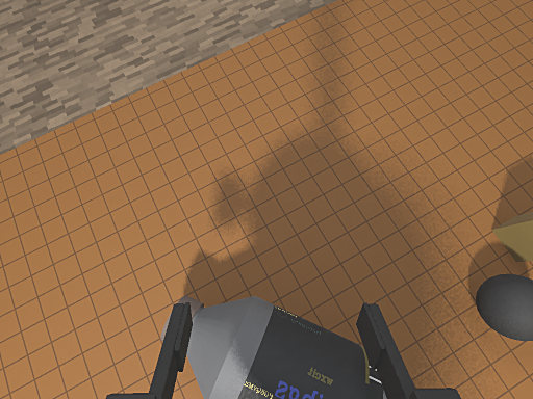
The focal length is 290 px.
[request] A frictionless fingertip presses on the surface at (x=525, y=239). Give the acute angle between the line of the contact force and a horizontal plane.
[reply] approximately 0 deg
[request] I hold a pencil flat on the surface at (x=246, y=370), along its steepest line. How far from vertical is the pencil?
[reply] approximately 89 deg
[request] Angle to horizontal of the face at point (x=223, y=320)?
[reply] approximately 49 deg
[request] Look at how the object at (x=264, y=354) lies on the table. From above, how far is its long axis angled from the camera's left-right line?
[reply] approximately 24 deg
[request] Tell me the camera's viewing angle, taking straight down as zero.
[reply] approximately 16 deg
